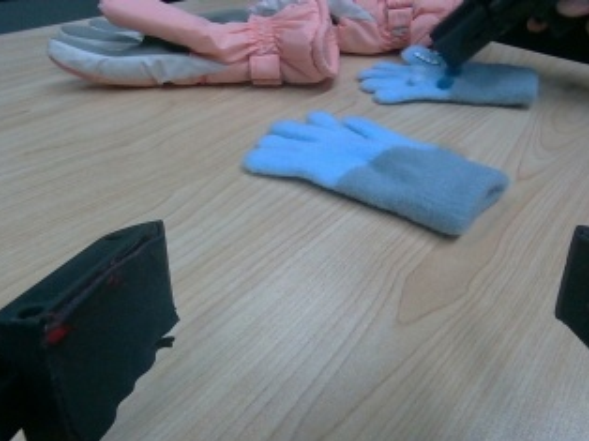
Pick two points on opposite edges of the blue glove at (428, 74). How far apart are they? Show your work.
Real size ~ 13.3 cm
Edges: (361, 72), (537, 78)
Size in the image = sqrt((537 - 361)**2 + (78 - 72)**2) = 176 px
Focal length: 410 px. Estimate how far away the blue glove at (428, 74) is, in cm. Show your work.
Distance from the camera = focal length * real size / size in the image = 410 * 13.3 / 176 = 31.0 cm
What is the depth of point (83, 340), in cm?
6.5
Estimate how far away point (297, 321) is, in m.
0.151
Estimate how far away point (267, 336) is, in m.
0.145
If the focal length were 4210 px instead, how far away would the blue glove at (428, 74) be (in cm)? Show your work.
Distance from the camera = focal length * real size / size in the image = 4210 * 13.3 / 176 = 318.1 cm
